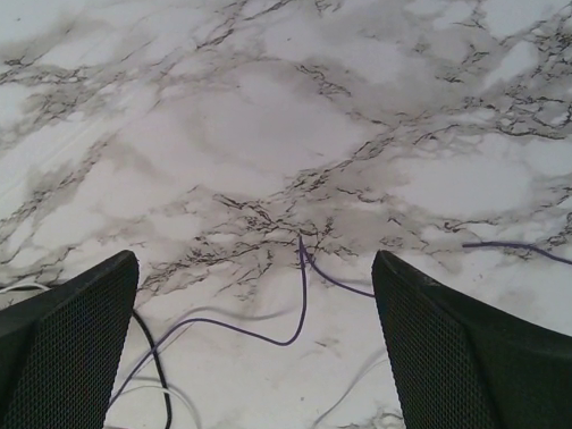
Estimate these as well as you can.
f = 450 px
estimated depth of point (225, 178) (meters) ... 0.294
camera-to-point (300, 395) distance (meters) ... 0.271
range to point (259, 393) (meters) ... 0.274
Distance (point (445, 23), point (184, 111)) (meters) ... 0.183
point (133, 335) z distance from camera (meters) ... 0.286
